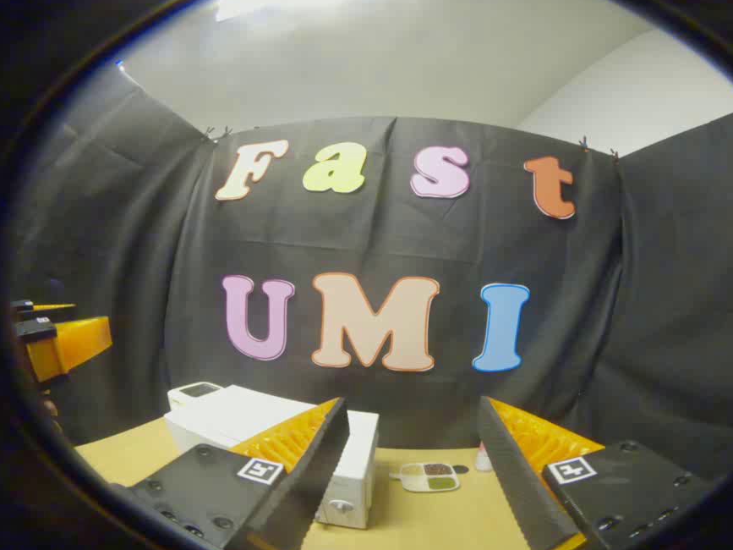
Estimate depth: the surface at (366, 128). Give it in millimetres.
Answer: 894 millimetres
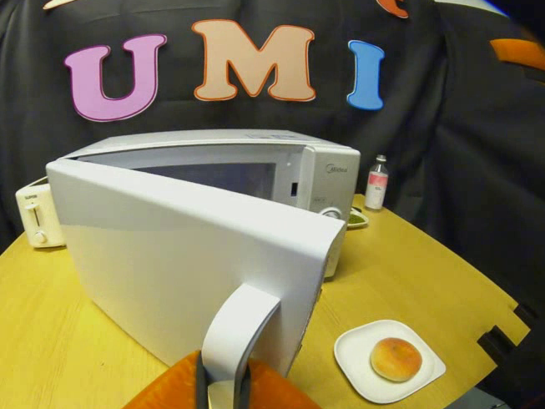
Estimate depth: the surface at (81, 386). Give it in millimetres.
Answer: 170 millimetres
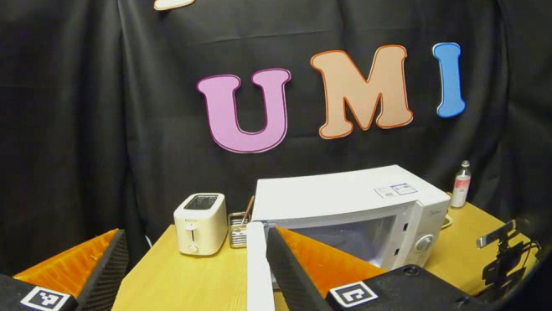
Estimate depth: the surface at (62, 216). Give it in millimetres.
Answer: 534 millimetres
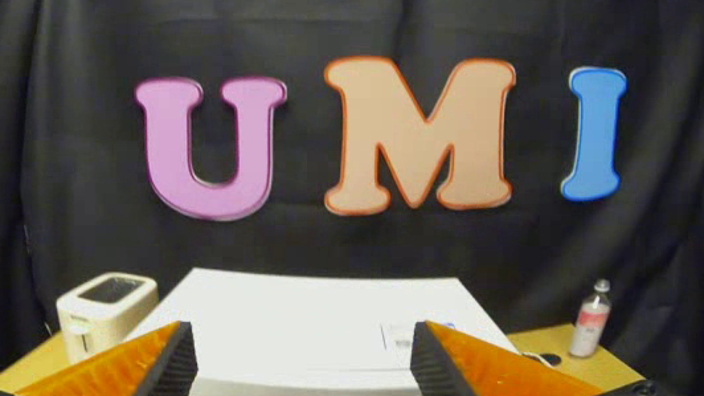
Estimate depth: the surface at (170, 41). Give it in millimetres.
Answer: 709 millimetres
